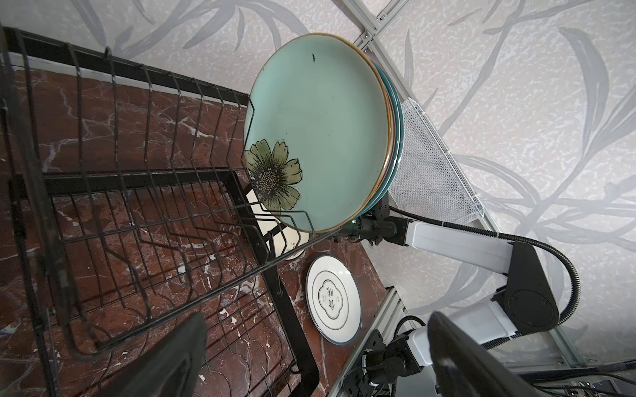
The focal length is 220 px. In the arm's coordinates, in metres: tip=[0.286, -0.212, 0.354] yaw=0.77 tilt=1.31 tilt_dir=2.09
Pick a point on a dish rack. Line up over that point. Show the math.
Dish rack: pixel (142, 244)
Going straight down, the gripper lands at: (131, 383)
Error right in the picture ≈ -0.064 m (as if seen from straight overhead; perspective puts the point's pixel right of the landing spot)
Error up in the picture ≈ 0.160 m
Picture right, in the arm's axes = (cos(yaw), sin(yaw)) = (cos(0.77), sin(0.77)) = (0.718, 0.696)
Picture up, in the arm's axes = (-sin(yaw), cos(yaw)) = (-0.696, 0.718)
Move = error right × picture right + error up × picture up = -0.064 × (0.718, 0.696) + 0.160 × (-0.696, 0.718) = (-0.157, 0.070) m
New position = tip + move = (0.286, -0.212) + (-0.157, 0.070) = (0.129, -0.142) m
Distance to move = √((-0.157)² + 0.070²) = 0.172 m
Lined up already (within 0.02 m)? 0.172 ≥ 0.02, so no
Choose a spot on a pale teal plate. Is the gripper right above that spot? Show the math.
Pale teal plate: pixel (319, 135)
Going straight down, the gripper lands at: (131, 383)
Error right in the picture ≈ 0.029 m
Error up in the picture ≈ 0.195 m
Picture right, in the arm's axes = (cos(yaw), sin(yaw)) = (cos(0.77), sin(0.77)) = (0.718, 0.696)
Picture up, in the arm's axes = (-sin(yaw), cos(yaw)) = (-0.696, 0.718)
Move = error right × picture right + error up × picture up = 0.029 × (0.718, 0.696) + 0.195 × (-0.696, 0.718) = (-0.115, 0.160) m
New position = tip + move = (0.286, -0.212) + (-0.115, 0.160) = (0.171, -0.052) m
Distance to move = √((-0.115)² + 0.160²) = 0.197 m
Lined up (within 0.02 m)? 0.197 ≥ 0.02, so no
